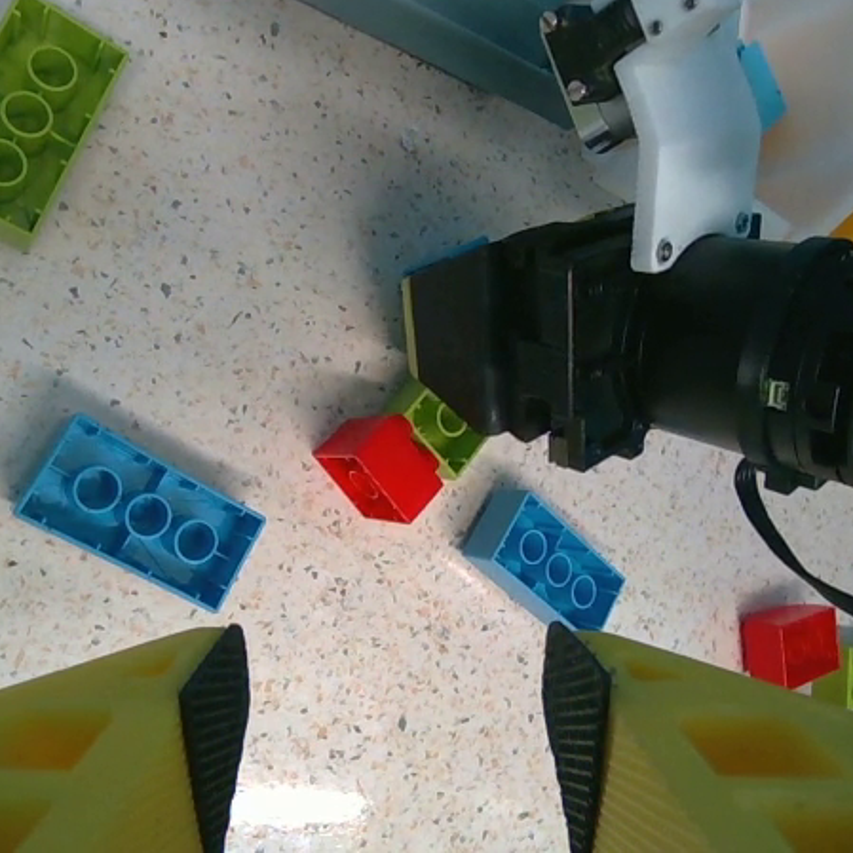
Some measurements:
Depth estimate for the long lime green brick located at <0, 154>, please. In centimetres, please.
The depth is 19.9 centimetres.
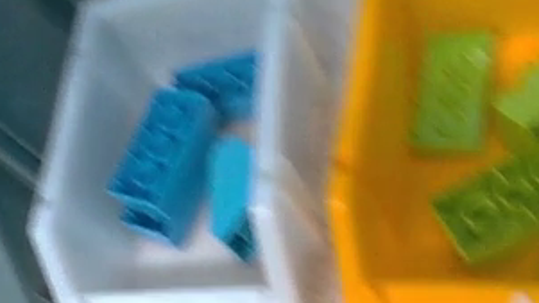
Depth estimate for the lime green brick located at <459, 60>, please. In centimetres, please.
The depth is 33.9 centimetres.
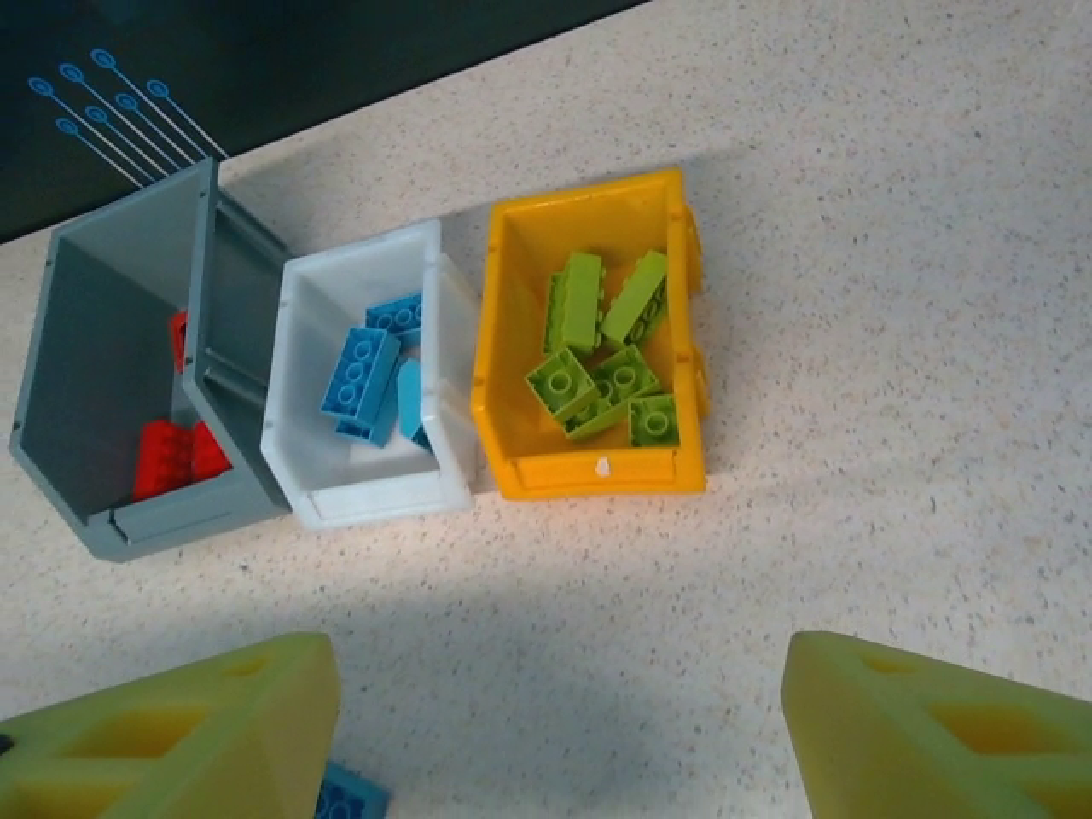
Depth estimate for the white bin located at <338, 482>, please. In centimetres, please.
The depth is 45.9 centimetres.
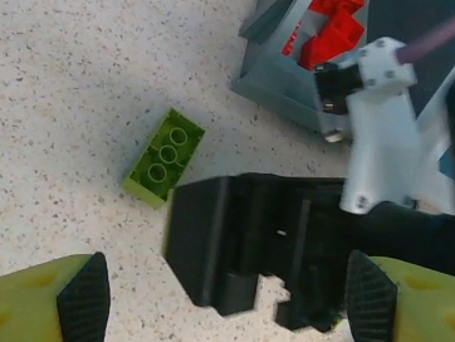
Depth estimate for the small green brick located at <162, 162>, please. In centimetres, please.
The depth is 33.3 centimetres.
